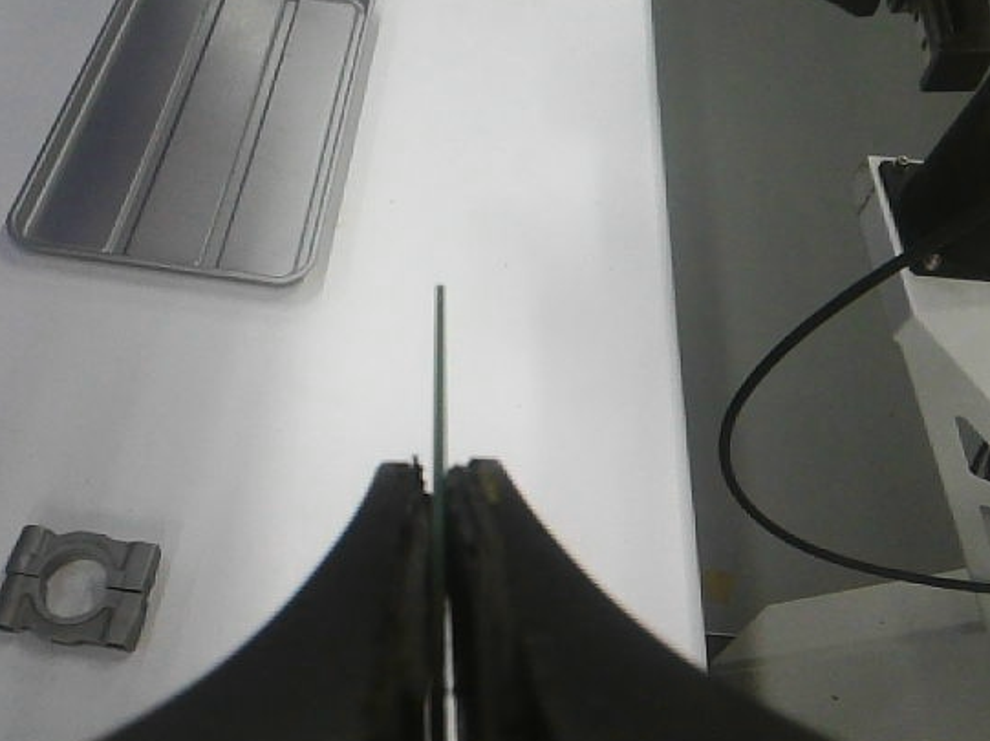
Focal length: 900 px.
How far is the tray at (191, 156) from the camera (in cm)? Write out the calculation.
Actual size ≈ 14.7 cm
Edges: (71, 96), (347, 142)
Size in pixels = √((347 - 71)² + (142 - 96)²) = 280 px
Depth = focal length · actual size / size in pixels = 900 · 14.7 / 280 = 47.2 cm
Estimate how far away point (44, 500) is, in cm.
36.2
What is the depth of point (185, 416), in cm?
38.9
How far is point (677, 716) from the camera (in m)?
0.062
